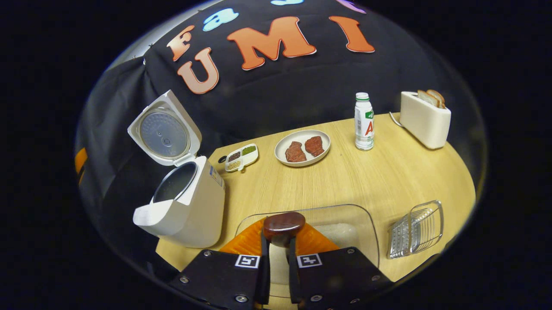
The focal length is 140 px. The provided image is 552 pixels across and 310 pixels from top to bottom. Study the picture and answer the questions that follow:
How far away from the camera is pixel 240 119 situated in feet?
2.492

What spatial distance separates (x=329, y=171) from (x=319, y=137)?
0.622 feet

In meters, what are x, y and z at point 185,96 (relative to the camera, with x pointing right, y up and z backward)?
(-0.608, 0.462, -0.677)

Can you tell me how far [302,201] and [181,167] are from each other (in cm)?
42.0

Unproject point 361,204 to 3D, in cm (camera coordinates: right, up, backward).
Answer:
(19.1, -11.9, -25.3)

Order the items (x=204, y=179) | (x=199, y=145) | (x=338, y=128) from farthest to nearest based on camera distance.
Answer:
(x=338, y=128)
(x=199, y=145)
(x=204, y=179)

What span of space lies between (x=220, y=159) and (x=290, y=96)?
0.535 metres

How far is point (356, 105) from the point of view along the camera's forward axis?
323 mm

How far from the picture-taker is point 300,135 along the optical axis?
57.8cm

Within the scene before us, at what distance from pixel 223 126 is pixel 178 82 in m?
0.505

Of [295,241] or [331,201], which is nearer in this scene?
[295,241]

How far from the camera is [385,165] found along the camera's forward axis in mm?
302

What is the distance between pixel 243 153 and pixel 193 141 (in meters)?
0.311

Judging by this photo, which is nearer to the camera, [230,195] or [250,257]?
[250,257]

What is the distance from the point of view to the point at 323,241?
0.287ft

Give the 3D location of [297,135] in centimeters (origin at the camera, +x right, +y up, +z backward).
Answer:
(8.7, 10.9, -58.1)

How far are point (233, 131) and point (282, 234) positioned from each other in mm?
832

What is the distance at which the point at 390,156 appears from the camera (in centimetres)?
31.7

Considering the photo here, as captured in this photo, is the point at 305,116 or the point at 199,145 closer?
the point at 199,145

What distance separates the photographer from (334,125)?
1.926ft

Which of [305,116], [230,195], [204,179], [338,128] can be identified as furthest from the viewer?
[305,116]

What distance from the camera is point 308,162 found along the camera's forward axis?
1.370 ft

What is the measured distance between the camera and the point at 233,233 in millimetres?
311
